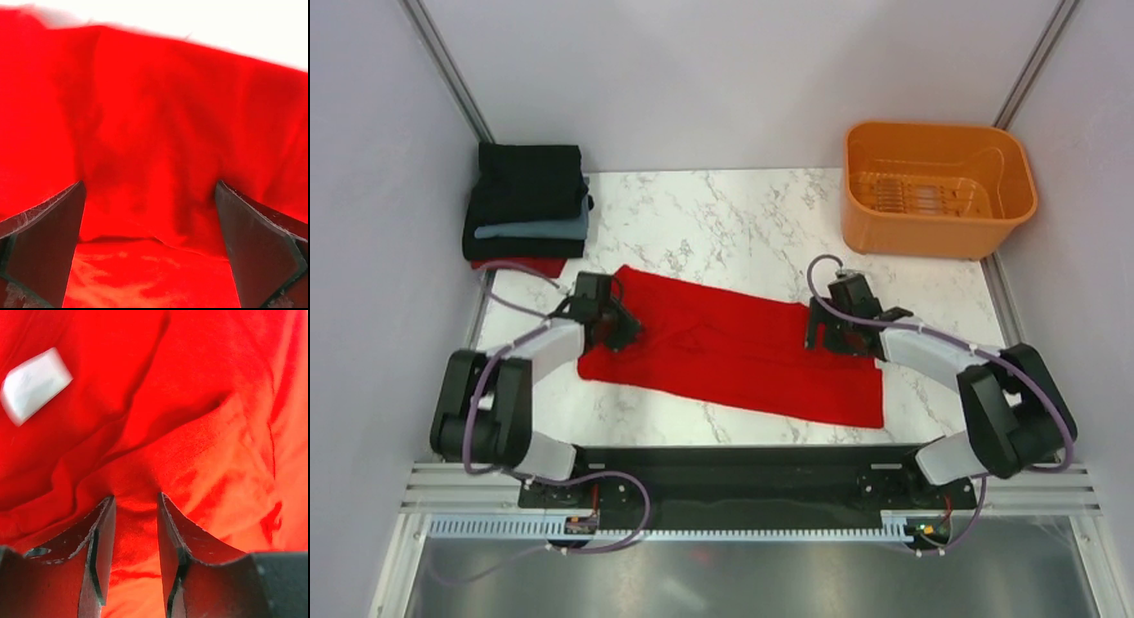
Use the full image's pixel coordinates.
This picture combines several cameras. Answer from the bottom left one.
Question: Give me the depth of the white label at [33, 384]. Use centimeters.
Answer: 11.7 cm.

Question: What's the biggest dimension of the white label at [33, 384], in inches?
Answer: That's around 1.3 in.

